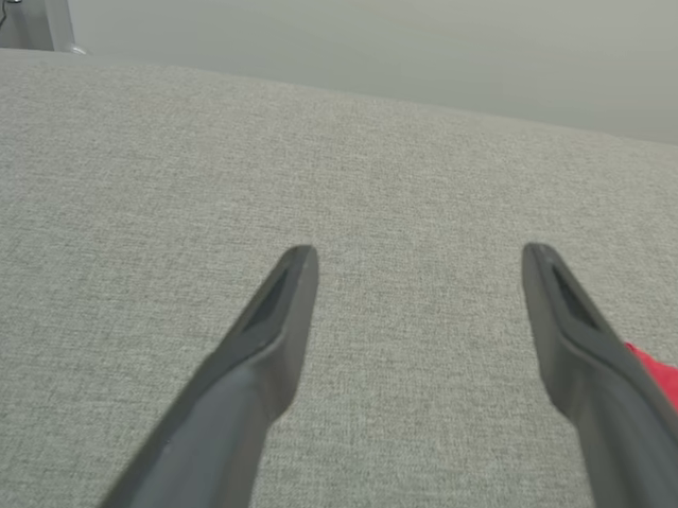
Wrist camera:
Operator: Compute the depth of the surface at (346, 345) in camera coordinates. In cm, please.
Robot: Around 21.6 centimeters.
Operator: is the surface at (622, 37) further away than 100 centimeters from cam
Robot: Nope
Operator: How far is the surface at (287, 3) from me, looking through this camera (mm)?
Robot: About 600 millimeters.
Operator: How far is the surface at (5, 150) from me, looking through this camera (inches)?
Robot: I'd estimate 11.5 inches.
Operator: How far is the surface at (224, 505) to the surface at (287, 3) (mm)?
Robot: 624 millimeters or so.
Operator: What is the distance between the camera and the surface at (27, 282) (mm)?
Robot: It's roughly 224 millimeters from the lens.
